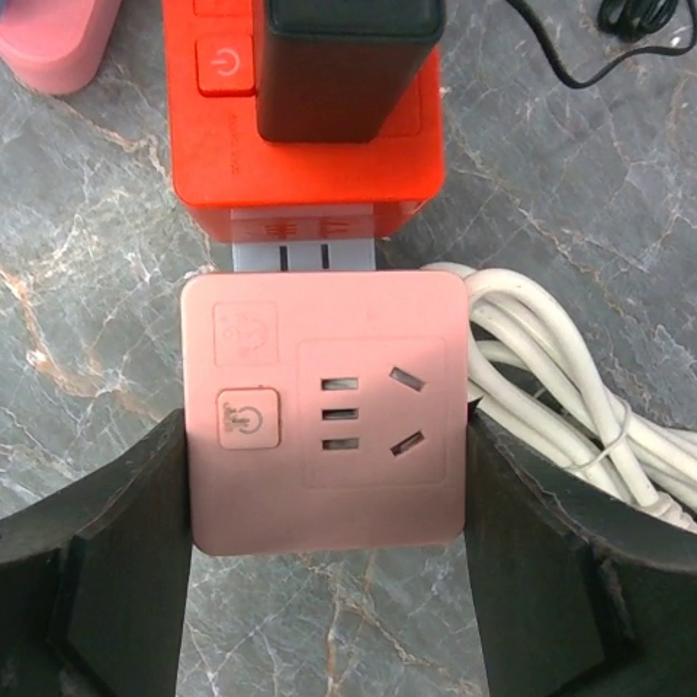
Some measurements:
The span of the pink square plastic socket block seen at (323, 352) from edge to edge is 0.057 m.
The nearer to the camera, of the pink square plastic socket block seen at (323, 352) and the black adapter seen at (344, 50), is the black adapter.
